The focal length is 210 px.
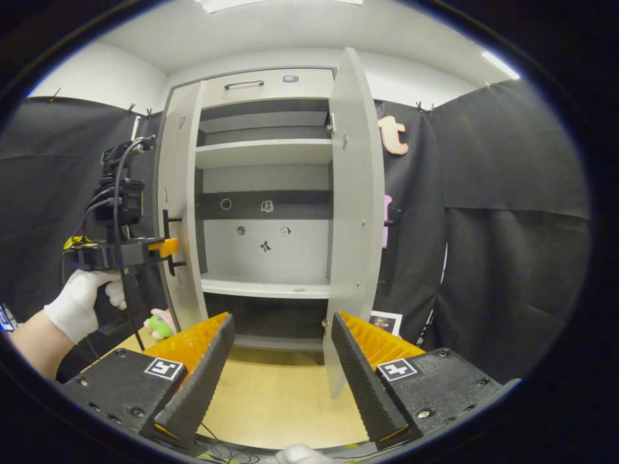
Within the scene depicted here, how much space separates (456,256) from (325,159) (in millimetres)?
935

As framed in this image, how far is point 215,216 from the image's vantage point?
0.841 metres

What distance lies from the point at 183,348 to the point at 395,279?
1.164 metres

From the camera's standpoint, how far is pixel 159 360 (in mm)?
56

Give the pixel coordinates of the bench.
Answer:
[267,399]

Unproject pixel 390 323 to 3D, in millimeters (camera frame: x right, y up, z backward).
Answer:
(338, -410, -714)

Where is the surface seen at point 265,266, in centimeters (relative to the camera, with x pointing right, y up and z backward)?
(-19.2, -17.5, -89.6)

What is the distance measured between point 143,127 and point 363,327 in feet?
4.972

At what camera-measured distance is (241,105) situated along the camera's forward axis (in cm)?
46.9

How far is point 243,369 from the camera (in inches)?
23.12

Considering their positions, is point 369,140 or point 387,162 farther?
point 387,162

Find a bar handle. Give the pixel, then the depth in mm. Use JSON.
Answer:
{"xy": [244, 84], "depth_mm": 433}

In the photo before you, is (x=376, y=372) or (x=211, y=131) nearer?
(x=376, y=372)

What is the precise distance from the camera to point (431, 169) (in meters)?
1.011

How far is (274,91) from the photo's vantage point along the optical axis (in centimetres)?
44.3

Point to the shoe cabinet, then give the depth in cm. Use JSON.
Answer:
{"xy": [264, 193], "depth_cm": 83.9}

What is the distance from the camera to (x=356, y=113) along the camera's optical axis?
249mm

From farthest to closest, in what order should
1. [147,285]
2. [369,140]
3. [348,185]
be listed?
1. [147,285]
2. [348,185]
3. [369,140]

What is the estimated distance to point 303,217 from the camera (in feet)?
2.830

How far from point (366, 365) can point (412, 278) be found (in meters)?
1.175
